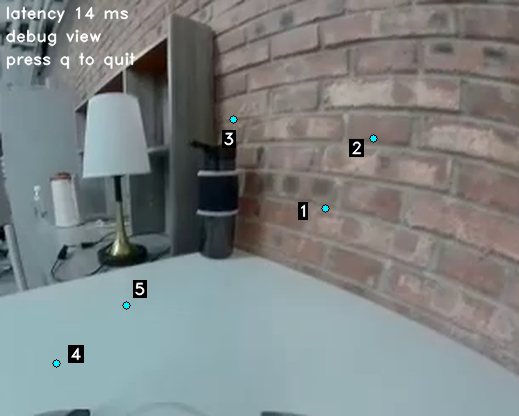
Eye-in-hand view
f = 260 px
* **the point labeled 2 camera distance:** 18 in
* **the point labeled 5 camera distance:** 13 in
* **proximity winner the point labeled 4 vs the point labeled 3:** the point labeled 4
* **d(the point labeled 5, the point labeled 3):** 20 in
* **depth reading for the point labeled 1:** 21 in
